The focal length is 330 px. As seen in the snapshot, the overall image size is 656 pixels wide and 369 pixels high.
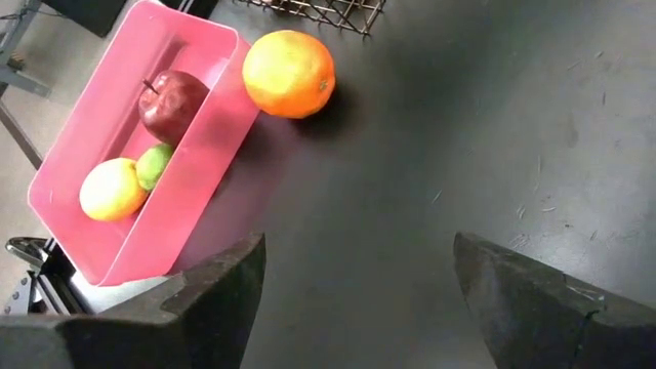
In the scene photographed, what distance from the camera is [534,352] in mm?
70

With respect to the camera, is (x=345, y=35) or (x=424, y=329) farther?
(x=345, y=35)

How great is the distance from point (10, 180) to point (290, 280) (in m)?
2.894

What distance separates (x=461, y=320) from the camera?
22.0 cm

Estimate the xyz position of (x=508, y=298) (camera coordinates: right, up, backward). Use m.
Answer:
(0.042, -0.026, -0.078)

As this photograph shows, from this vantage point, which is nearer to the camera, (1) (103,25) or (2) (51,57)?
(1) (103,25)

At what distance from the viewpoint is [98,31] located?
2.228 metres

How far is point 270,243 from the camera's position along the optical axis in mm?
297

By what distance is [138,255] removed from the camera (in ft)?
0.959

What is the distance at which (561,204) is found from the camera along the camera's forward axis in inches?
8.34

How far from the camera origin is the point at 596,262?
198 mm

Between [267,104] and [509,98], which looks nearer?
[509,98]

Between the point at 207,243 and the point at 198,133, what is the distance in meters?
0.110

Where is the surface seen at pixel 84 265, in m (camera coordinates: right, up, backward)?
(-0.220, -0.070, -0.294)

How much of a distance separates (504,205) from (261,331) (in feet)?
0.705

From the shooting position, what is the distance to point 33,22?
272.6cm

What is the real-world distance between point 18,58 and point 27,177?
122.8cm

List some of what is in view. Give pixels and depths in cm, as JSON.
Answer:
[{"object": "green lime", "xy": [154, 165], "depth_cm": 31.8}, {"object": "yellow lemon", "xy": [112, 190], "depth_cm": 33.1}, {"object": "red apple", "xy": [173, 104], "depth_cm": 28.3}]
